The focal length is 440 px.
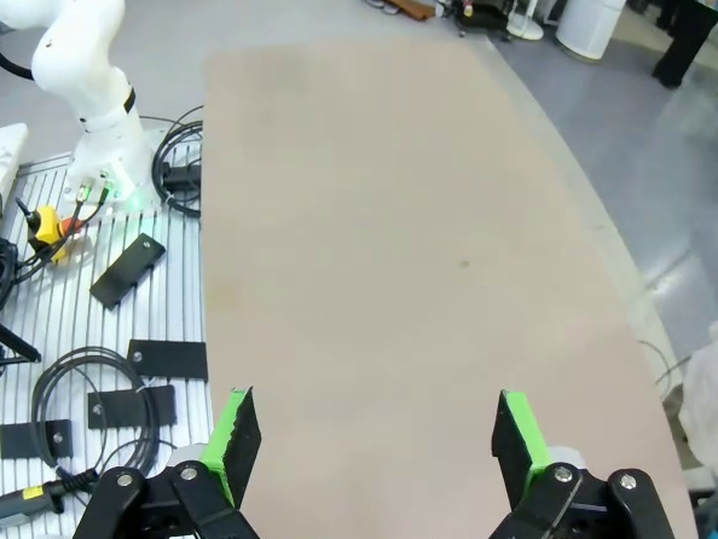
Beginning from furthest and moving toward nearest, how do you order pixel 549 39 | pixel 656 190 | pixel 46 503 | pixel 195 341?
pixel 549 39, pixel 656 190, pixel 195 341, pixel 46 503

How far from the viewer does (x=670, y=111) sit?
7.118 ft

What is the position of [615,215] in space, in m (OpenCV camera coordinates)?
(1.123, -0.239, 1.699)

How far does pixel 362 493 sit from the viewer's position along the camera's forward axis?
0.437 meters

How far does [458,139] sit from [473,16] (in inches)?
90.44

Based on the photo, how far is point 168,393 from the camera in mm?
597

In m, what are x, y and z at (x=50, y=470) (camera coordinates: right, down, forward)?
(-0.461, 0.301, 0.496)

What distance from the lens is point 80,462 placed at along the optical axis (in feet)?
1.699

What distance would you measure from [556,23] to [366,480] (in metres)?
3.374

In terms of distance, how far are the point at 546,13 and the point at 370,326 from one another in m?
3.122

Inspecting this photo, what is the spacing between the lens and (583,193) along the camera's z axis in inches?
69.03

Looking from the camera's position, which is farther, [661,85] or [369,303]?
[661,85]

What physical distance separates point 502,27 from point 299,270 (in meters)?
2.655

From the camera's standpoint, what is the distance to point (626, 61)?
8.101ft

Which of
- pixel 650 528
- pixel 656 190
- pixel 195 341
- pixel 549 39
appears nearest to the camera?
pixel 650 528

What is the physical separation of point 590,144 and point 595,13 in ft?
3.737

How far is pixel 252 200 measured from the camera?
647 mm

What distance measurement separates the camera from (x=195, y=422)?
57.4 cm

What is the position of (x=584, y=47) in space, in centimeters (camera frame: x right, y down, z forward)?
(154.2, -150.8, 246.8)

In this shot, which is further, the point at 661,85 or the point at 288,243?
the point at 661,85

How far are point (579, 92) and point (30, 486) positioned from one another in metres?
2.783

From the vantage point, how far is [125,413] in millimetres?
562

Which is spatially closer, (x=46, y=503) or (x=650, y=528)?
(x=650, y=528)
